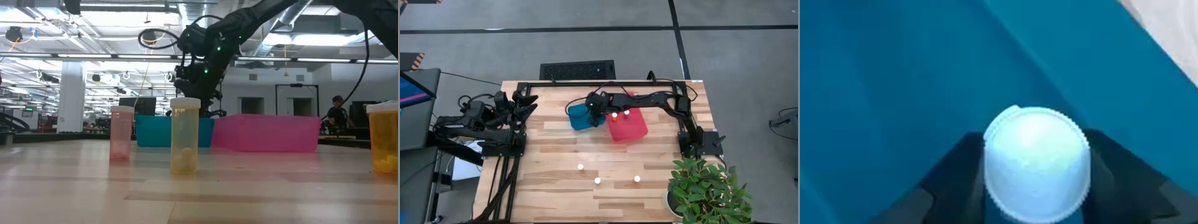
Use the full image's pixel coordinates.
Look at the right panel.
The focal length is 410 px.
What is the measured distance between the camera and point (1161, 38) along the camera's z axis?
0.704ft

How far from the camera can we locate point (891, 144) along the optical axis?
175mm

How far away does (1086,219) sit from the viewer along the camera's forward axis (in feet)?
0.299

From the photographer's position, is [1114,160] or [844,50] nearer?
[1114,160]

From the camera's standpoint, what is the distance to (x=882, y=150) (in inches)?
6.85

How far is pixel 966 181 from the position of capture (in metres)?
0.076

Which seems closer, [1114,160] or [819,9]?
[1114,160]

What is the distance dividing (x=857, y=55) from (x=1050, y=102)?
0.090m

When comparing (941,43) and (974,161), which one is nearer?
(974,161)

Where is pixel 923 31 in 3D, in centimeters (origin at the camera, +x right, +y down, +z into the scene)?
(-3.5, -3.7, 18.5)

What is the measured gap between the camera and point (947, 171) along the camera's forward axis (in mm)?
80

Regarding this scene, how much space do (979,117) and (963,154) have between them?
0.314ft

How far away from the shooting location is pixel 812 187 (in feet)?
0.543

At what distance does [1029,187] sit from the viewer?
0.301 ft

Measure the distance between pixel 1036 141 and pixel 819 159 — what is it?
0.113 m

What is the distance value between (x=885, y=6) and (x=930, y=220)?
0.143m

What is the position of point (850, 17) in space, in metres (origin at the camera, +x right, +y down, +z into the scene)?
(-0.068, -0.043, 0.178)
